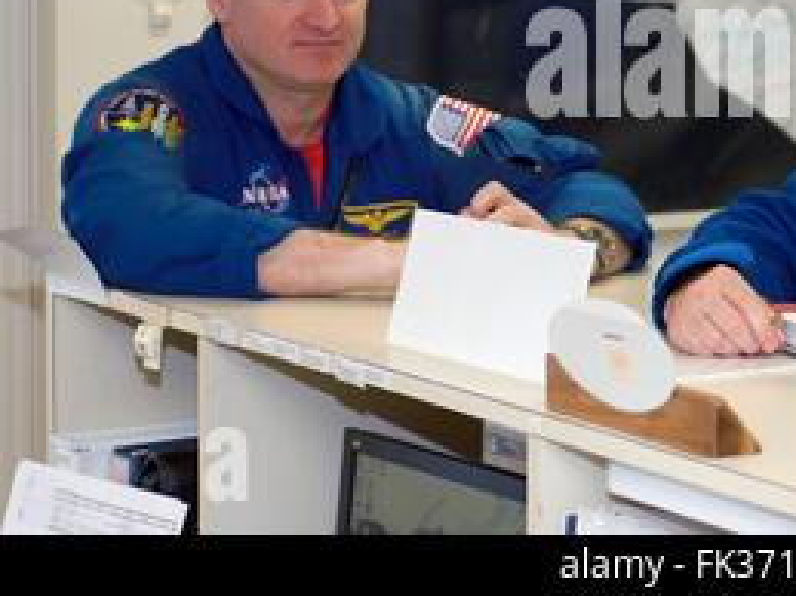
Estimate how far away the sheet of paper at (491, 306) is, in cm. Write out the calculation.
Endpoints: (406, 252), (588, 294)
Real span ≈ 18.8 cm
Apparent span = √((588 - 406)² + (294 - 252)²) = 187 px
Focal length ≈ 2160 px
Distance from the camera = focal length · real span / apparent span = 2160 · 18.8 / 187 = 217.2 cm
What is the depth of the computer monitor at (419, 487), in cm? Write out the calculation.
Endpoints: (340, 482), (525, 482)
Real span ≈ 21.1 cm
Apparent span = 525 - 340 = 185 px
Distance from the camera = focal length · real span / apparent span = 2160 · 21.1 / 185 = 246.4 cm
